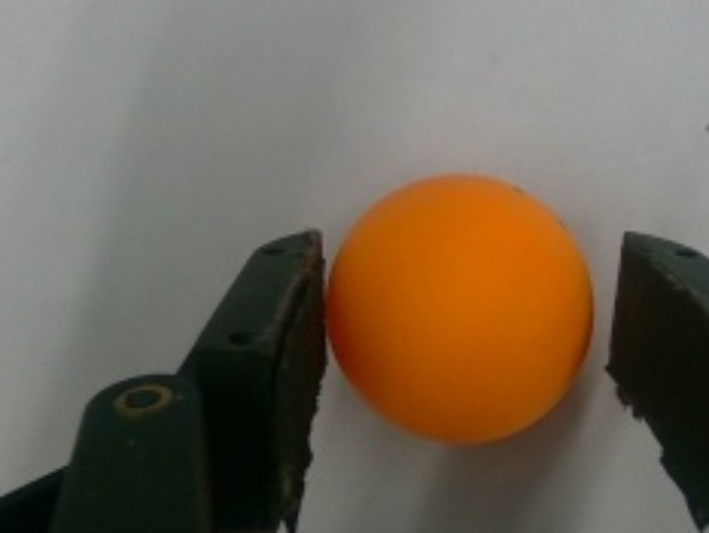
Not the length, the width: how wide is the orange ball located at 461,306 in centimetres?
The orange ball located at 461,306: about 3.6 cm.
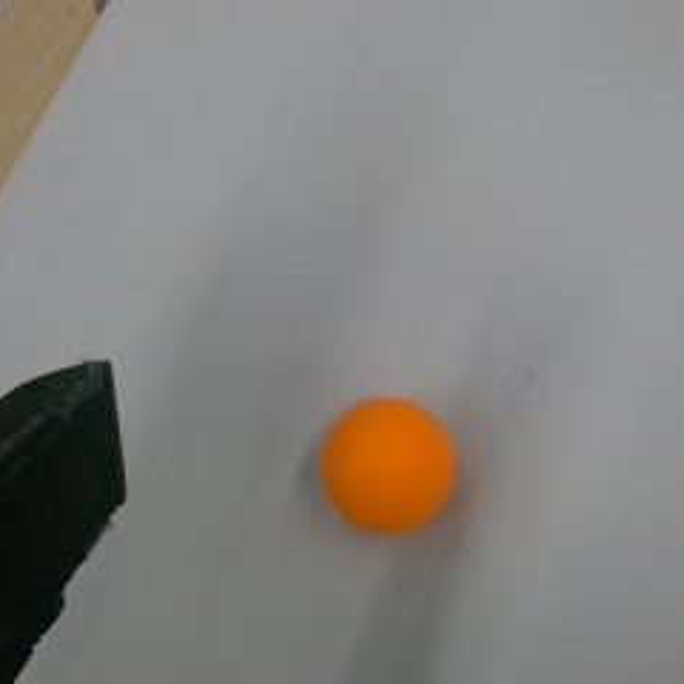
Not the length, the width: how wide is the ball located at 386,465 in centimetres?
The ball located at 386,465: about 4.0 cm.
